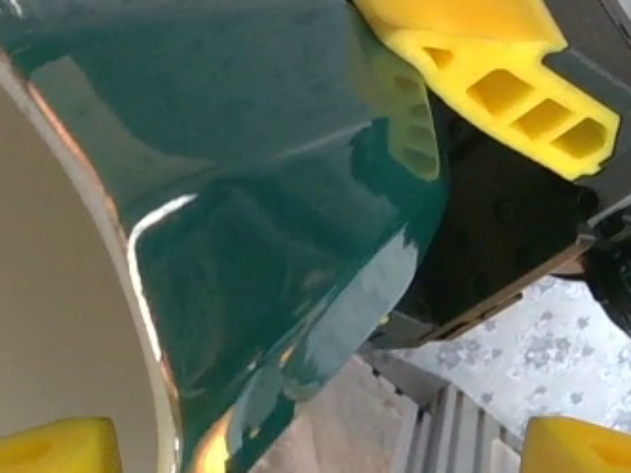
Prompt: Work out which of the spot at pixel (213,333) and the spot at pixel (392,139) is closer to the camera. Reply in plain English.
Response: Of the spot at pixel (213,333) and the spot at pixel (392,139), the camera is closer to the spot at pixel (213,333).

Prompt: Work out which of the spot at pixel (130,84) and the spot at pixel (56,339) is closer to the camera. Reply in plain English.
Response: Of the spot at pixel (130,84) and the spot at pixel (56,339), the camera is closer to the spot at pixel (130,84).

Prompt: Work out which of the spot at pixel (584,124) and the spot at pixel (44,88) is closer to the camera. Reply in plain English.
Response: Of the spot at pixel (584,124) and the spot at pixel (44,88), the camera is closer to the spot at pixel (44,88).

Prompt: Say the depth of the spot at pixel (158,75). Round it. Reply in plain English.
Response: The spot at pixel (158,75) lies at roughly 0.09 metres from the camera.

